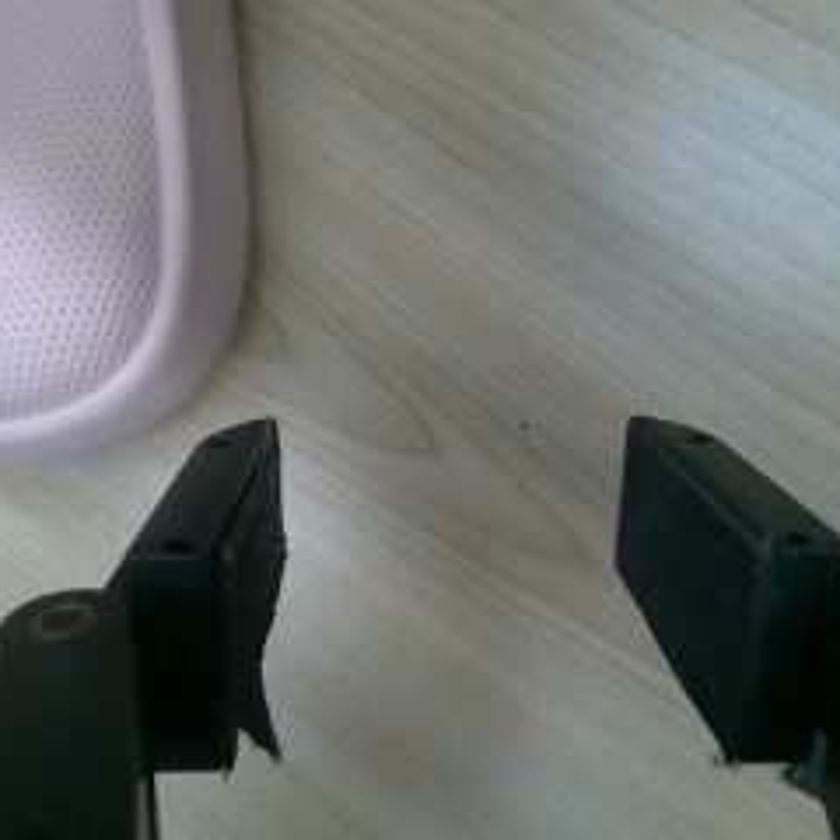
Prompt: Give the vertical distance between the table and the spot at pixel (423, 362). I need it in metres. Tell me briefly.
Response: Its height is 0.000 m.

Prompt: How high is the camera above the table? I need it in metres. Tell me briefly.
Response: The camera is at 0.167 m.

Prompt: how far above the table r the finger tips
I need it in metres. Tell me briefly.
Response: The tips are 0.054 m up.

